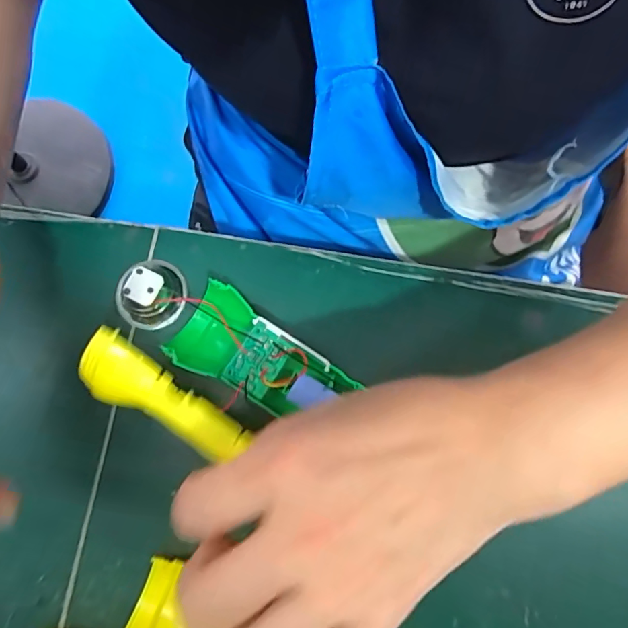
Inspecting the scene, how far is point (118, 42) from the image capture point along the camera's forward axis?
43.15 inches

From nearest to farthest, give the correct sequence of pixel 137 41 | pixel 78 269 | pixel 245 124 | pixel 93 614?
pixel 93 614 < pixel 78 269 < pixel 245 124 < pixel 137 41

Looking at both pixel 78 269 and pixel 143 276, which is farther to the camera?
pixel 78 269

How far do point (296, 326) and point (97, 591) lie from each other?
7.22 inches

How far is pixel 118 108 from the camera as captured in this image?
112.2 cm

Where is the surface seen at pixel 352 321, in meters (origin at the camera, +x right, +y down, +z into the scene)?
(0.023, 0.004, 0.300)

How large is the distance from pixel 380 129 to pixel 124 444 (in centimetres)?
22.5

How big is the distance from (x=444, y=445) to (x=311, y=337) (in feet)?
0.443

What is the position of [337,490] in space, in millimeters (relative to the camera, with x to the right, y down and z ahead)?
(8, 59, 164)

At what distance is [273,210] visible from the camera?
0.369 metres

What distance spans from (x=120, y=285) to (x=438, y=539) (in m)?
0.233

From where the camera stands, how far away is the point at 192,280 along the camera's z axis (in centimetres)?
30.4

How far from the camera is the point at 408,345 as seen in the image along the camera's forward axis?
0.984 ft

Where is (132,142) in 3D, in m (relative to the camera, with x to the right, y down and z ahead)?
(-0.429, -0.407, 1.132)

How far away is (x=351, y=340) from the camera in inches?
11.70

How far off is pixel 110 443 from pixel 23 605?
0.094 m

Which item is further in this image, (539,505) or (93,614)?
(93,614)

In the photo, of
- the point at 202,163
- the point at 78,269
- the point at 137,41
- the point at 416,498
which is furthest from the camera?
the point at 137,41

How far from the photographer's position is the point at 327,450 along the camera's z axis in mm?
169

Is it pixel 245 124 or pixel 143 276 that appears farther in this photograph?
pixel 245 124

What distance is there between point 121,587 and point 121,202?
3.236 ft

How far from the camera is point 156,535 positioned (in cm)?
27.9

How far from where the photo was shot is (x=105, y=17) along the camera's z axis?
106.5cm
